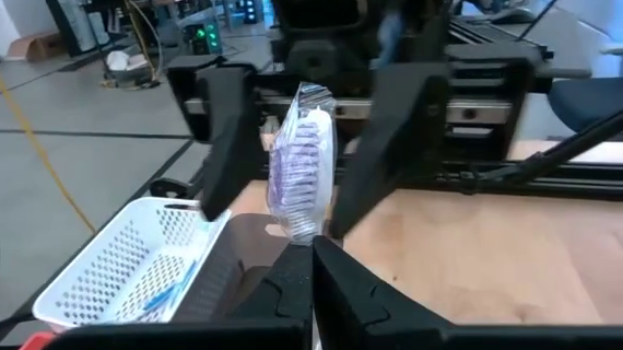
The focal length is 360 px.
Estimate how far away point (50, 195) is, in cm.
225.9
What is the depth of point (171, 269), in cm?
46.7
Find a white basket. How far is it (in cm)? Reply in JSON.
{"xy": [157, 237], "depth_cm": 49.1}
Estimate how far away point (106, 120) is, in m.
3.209
